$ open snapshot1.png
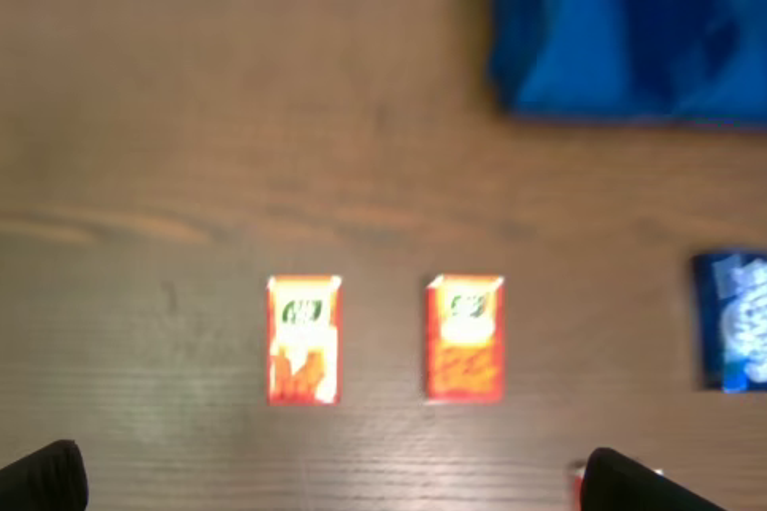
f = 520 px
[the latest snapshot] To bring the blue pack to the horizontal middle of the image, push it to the left.
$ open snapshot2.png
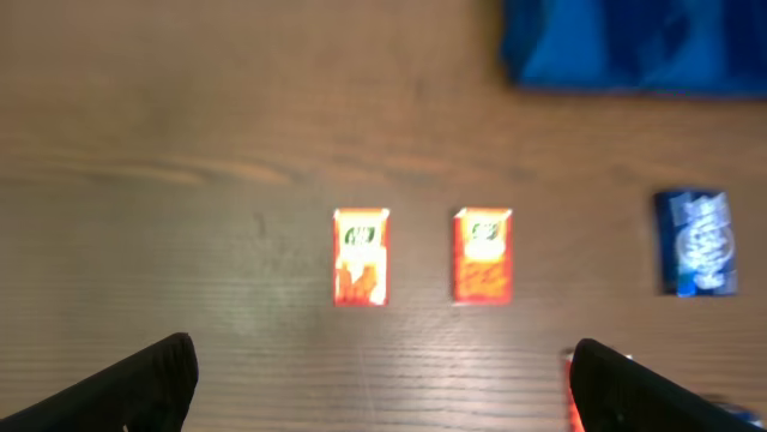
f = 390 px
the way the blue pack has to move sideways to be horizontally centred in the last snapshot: left.
